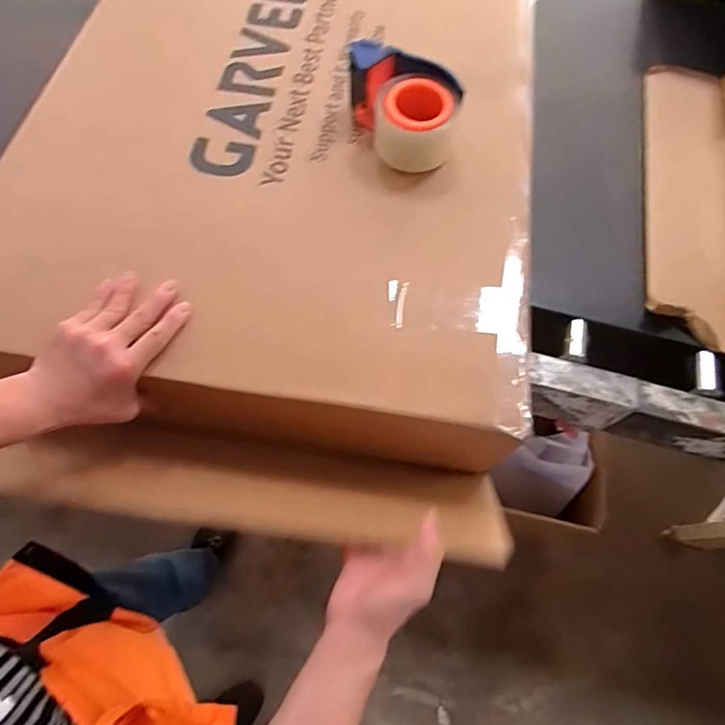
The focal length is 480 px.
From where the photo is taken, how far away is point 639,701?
1.215 metres

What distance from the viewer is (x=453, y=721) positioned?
3.848ft

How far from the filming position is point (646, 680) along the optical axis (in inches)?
49.10

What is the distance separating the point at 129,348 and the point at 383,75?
15.70 inches

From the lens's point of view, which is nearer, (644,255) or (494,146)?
(494,146)

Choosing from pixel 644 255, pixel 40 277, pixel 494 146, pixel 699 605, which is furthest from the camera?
pixel 699 605

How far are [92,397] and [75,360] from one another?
0.116ft

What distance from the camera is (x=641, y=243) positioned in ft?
2.438

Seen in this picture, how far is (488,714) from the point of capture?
46.57 inches

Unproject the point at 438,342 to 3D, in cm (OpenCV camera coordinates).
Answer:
(7.6, -2.0, 47.4)

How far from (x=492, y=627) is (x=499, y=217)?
1090 millimetres

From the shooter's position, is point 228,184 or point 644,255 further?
point 644,255

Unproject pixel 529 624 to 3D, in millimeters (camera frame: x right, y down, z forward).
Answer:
(456, 712, 1309)

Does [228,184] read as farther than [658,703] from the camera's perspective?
No

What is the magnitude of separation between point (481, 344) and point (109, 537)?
4.453 ft

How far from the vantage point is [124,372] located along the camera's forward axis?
0.434 metres

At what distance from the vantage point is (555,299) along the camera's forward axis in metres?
0.698

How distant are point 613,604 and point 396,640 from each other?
0.621 meters

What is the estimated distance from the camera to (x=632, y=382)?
66.2 cm

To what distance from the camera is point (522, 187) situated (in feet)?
1.791

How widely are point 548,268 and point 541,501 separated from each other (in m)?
0.686

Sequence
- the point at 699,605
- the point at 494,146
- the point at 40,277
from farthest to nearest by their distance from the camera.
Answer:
the point at 699,605
the point at 494,146
the point at 40,277

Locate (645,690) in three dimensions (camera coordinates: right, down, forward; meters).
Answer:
(0.726, 0.838, 1.233)
